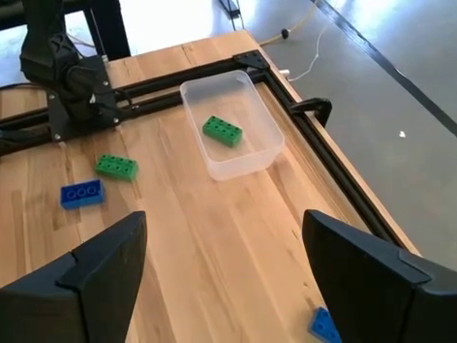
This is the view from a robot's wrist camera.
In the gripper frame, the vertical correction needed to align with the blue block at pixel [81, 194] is 157 millimetres down.
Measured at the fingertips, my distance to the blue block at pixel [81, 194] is 439 millimetres.
